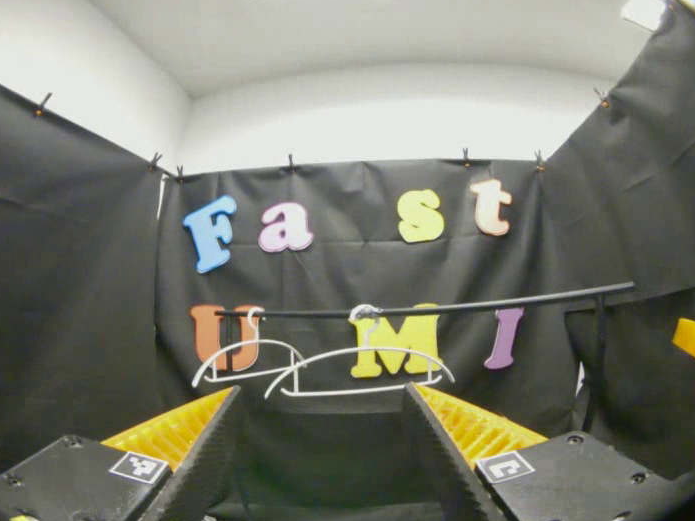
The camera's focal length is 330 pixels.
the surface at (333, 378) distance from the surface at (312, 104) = 80 in
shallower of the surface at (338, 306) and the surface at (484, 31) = the surface at (338, 306)
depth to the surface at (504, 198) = 44 in
